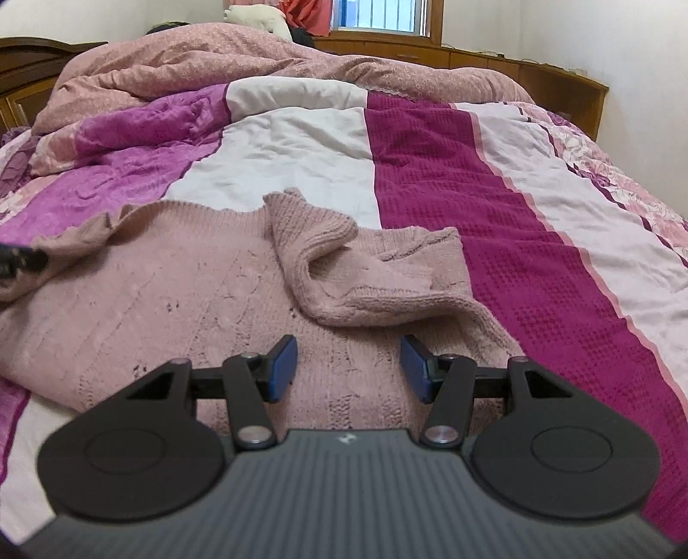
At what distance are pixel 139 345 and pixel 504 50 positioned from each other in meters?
3.156

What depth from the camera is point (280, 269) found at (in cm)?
21.4

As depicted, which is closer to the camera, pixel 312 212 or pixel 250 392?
pixel 250 392

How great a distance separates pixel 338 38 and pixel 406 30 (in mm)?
837

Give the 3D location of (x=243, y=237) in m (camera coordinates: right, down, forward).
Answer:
(-0.085, -0.022, 0.247)

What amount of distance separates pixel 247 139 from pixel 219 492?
0.574 meters

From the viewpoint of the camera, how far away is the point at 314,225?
0.696ft

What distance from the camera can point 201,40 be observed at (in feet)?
2.182

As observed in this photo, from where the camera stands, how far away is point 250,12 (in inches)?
67.33

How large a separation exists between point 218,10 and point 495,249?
2.921 metres

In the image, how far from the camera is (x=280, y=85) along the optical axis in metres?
0.557

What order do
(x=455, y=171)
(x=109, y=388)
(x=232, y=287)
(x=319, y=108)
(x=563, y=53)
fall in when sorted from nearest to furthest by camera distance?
(x=109, y=388)
(x=232, y=287)
(x=455, y=171)
(x=319, y=108)
(x=563, y=53)

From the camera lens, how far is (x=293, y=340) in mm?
136

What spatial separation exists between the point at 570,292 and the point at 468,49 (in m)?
2.844

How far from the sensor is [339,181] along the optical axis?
399 mm

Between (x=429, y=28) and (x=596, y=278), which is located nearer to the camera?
(x=596, y=278)

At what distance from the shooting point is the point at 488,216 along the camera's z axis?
1.019 feet

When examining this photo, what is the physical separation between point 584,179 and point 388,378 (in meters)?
0.508

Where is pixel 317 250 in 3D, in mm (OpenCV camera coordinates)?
(-19, -9, 189)

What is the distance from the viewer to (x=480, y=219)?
306 mm

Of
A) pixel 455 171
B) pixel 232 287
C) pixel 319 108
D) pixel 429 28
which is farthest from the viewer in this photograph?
pixel 429 28

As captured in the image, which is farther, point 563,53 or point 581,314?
point 563,53

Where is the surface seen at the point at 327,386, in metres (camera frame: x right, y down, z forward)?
(-0.010, 0.058, 0.144)
